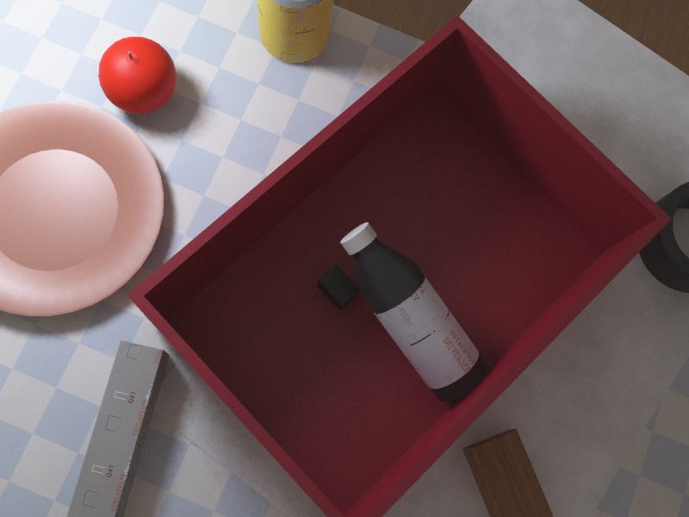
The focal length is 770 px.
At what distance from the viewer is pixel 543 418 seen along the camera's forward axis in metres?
0.729

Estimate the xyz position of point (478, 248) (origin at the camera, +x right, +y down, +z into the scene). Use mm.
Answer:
(133, -10, 763)

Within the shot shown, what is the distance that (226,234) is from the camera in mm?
649

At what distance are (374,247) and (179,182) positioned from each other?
8.80 inches

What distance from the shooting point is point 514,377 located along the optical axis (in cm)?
61.5

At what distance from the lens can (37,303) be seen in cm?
70.5

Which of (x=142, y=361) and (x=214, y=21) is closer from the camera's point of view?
(x=142, y=361)

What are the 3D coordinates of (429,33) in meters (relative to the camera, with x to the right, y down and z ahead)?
(0.174, -0.462, 1.574)

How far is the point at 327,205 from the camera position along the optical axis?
76.2 cm

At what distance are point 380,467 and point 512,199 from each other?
296 millimetres

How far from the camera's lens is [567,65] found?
825mm

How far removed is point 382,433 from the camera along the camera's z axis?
0.711 meters

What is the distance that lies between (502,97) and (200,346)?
0.365m

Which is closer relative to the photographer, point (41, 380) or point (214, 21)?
point (41, 380)

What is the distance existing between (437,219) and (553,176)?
11.8cm

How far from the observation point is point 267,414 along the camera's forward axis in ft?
2.321

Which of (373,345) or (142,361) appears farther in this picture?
(373,345)
